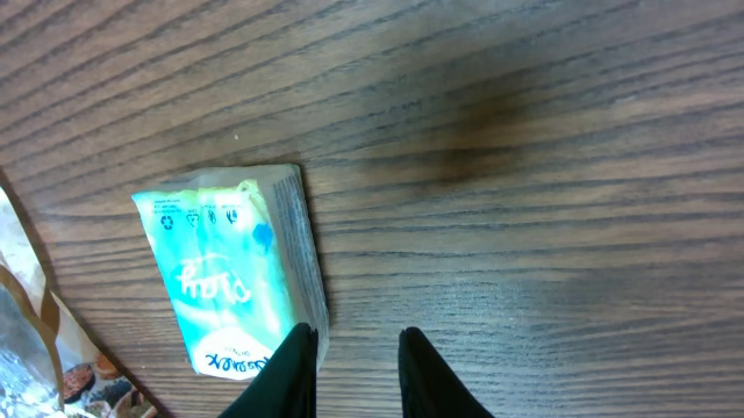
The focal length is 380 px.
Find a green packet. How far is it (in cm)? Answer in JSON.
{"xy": [223, 215], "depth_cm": 11.2}
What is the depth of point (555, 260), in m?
0.124
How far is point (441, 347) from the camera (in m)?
0.145
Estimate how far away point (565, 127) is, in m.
0.110
